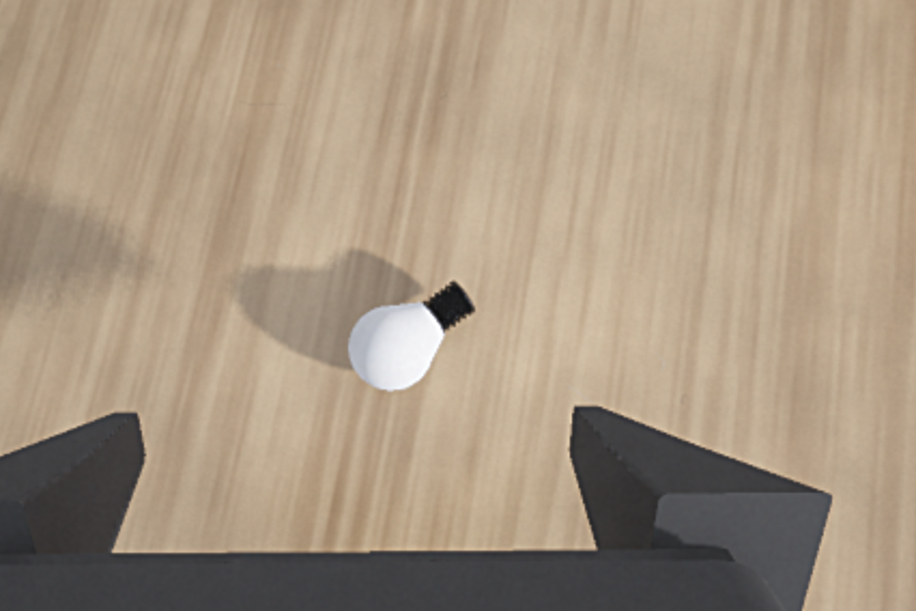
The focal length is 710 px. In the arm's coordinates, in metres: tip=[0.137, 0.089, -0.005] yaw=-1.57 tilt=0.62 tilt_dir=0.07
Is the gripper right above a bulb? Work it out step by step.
Bulb: pixel (405, 336)
Going straight down, the gripper lands at: (378, 441)
Offset right in the picture ≈ 0.011 m
Offset up in the picture ≈ 0.033 m
Picture right, in the arm's axes = (cos(yaw), sin(yaw)) = (cos(-1.57), sin(-1.57)) = (0.001, -1.000)
Picture up, in the arm's axes = (-sin(yaw), cos(yaw)) = (1.000, 0.001)
Move = offset right × picture right + offset up × picture up = 0.011 × (0.001, -1.000) + 0.033 × (1.000, 0.001) = (0.033, -0.011) m
Goal = tip + move = (0.137, 0.089) + (0.033, -0.011) = (0.170, 0.078) m
Length of the move = √(0.033² + (-0.011)²) = 0.035 m
Lined up (within 0.02 m)? 0.035 ≥ 0.02, so no
